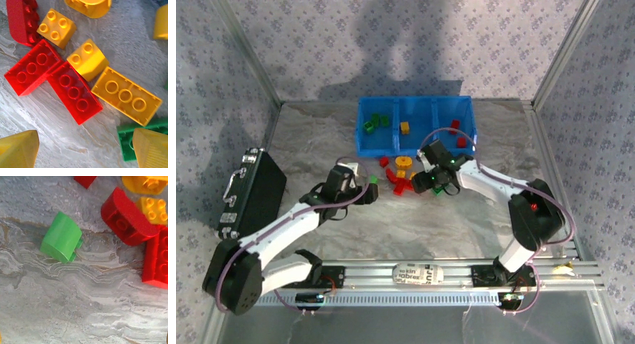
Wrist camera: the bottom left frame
Prompt: how much do we translate the arm in the plane perpendicular to the gripper's axis to target the lone green lego at x=62, y=237
(Unit: metres) Count left and up as positive.
Response: 0.02, 0.02

Prompt: Along the approach axis only, how far from the fingertips to the lone green lego at x=62, y=237? (Unit: metres)
Response: 0.09

